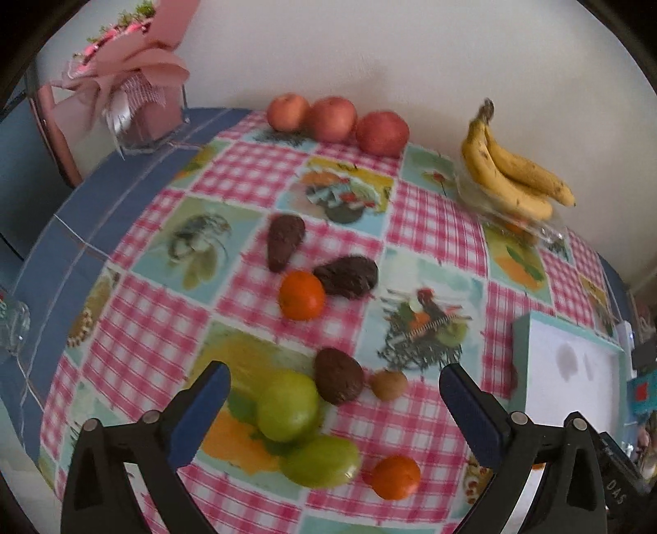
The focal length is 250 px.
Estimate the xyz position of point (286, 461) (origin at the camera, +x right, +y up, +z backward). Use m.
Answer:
(-0.031, -0.114, -0.136)

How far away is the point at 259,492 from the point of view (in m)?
0.134

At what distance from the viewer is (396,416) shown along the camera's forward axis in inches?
6.85

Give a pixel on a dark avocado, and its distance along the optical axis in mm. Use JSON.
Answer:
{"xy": [339, 381], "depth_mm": 160}

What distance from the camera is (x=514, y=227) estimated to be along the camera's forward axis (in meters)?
0.278

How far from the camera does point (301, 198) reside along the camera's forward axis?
0.867 feet

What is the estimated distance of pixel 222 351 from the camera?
0.603ft

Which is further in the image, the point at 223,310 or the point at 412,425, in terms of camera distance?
the point at 223,310

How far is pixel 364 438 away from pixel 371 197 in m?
0.246

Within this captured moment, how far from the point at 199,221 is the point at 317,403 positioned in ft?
0.721

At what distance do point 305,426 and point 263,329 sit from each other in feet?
0.282

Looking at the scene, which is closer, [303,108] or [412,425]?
[412,425]

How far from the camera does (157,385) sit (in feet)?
0.526

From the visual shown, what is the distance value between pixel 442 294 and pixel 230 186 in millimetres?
265

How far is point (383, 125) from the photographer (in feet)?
0.944

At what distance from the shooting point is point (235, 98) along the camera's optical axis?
0.375 m

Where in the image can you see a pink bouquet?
[132,82]

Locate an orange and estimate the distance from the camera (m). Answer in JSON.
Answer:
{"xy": [395, 477], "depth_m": 0.128}

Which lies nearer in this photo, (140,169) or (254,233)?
(254,233)

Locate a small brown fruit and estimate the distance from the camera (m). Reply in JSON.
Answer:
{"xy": [389, 384], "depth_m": 0.166}

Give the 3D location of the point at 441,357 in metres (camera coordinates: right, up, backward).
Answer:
(0.095, -0.060, -0.200)
